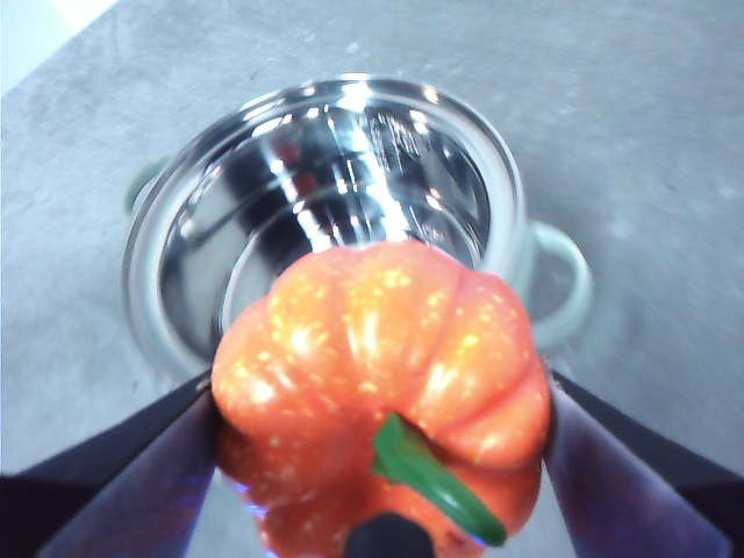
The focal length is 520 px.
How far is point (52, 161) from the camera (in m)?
0.607
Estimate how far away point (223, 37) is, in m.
0.678
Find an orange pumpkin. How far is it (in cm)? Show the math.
Position in the image: (365, 334)
Edge pixels: (215, 398), (548, 398)
Size in the image = 548 − 215 = 333 px
Actual size ≈ 7.4 cm
Distance = focal length × actual size ÷ size in the image = 520 × 7.4 ÷ 333 = 11.6 cm
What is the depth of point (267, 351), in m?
0.111
